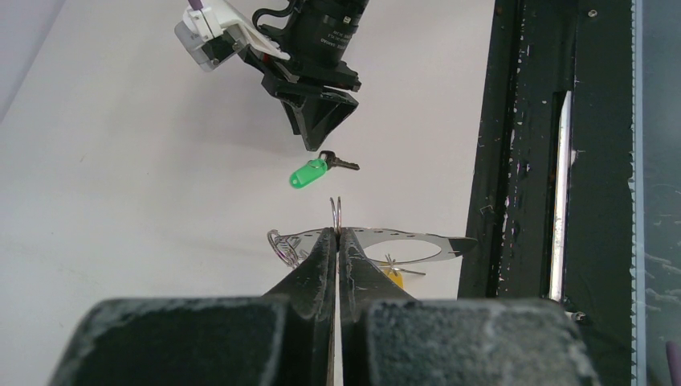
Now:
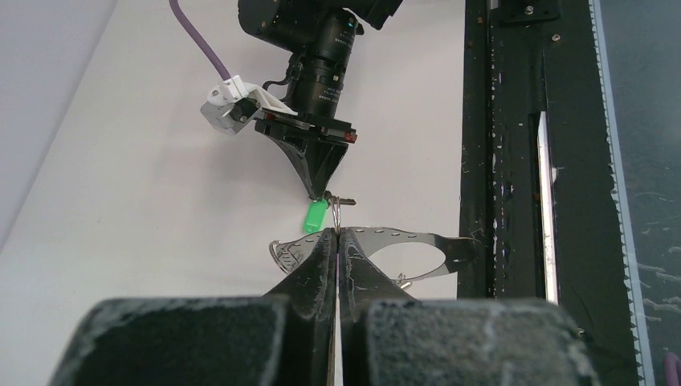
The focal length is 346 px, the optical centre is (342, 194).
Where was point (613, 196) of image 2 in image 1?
[629, 185]
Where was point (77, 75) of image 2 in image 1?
out of view
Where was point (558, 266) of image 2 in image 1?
[566, 250]
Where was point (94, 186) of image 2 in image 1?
[77, 122]
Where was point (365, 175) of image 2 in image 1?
[376, 138]
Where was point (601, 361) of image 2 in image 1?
[597, 346]
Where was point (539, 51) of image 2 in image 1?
[572, 27]
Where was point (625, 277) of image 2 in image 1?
[632, 266]
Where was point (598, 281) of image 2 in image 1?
[604, 267]
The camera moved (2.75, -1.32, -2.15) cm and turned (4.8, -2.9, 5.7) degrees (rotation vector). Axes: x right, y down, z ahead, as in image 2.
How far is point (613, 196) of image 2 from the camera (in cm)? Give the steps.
Same point in image 1: (629, 185)
Lens distortion: small
With the camera's turn undone = (629, 185) rotated by (-4.8, 2.9, -5.7) degrees = (658, 184)
Parallax in x = 658 - 613 = 45 px
Pixels from centre = 658 - 342 = 316 px
Depth = (focal length * move right - pixels from centre * move ahead) / parallax = (346 * 2.75 - 316 * (-2.15)) / 45 = (951.5 - (-679.4)) / 45 = 1630.9 / 45 = 36.2 cm
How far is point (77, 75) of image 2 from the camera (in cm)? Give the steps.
Same point in image 1: out of view, so can't triangulate
Depth by eye ~ 66.6 cm
